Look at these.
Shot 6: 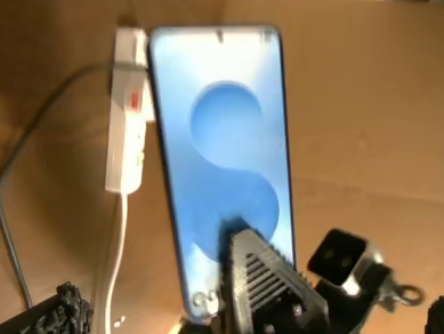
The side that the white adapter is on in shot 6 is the left.
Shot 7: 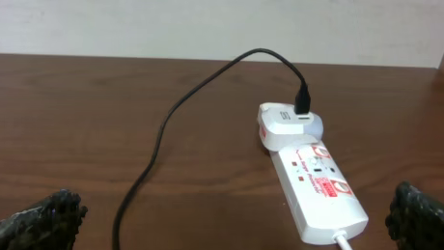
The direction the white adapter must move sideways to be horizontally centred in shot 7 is left.
